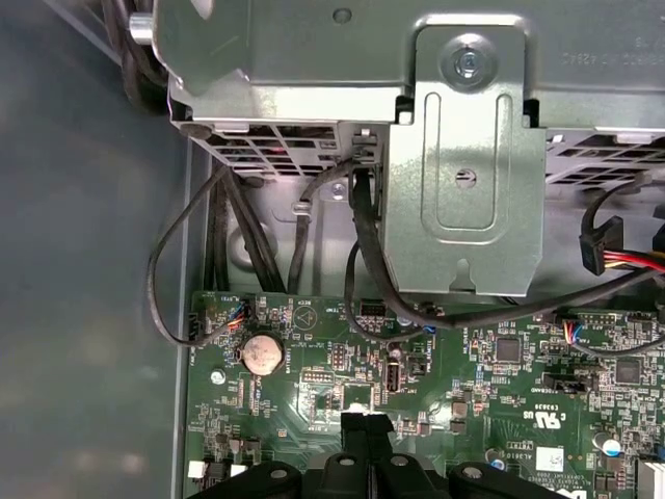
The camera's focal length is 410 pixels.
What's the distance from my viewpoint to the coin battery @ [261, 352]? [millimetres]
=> 205 mm from the camera.
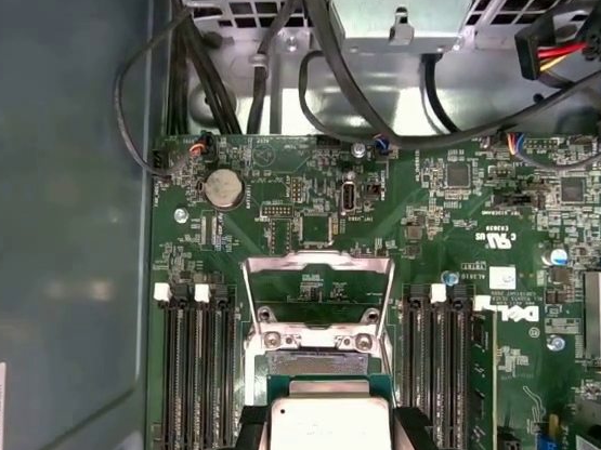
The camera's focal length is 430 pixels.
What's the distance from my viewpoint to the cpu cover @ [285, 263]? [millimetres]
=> 173 mm from the camera.
